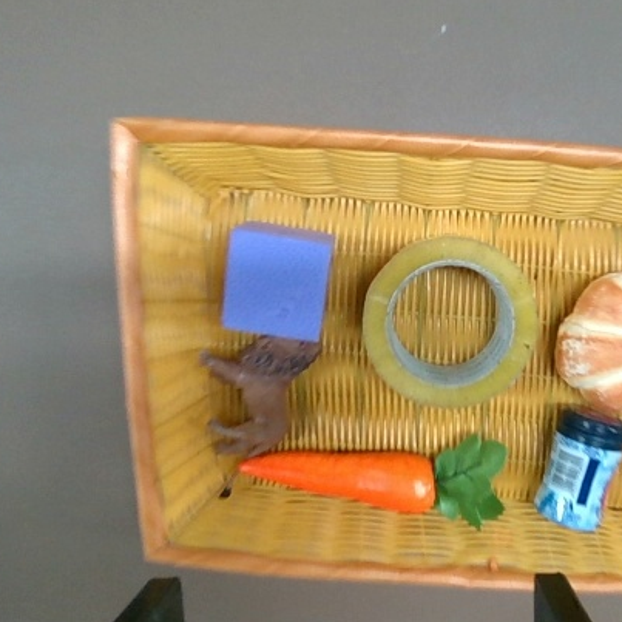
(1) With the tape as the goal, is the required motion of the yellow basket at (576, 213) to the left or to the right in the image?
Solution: left
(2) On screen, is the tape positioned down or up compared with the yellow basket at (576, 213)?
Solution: down
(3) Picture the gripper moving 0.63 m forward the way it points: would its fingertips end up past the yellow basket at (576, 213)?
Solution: yes
